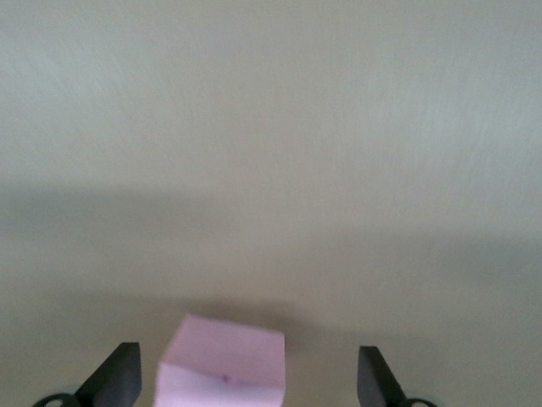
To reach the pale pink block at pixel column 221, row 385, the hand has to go left.
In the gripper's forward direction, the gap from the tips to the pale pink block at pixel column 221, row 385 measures 0.7 cm.
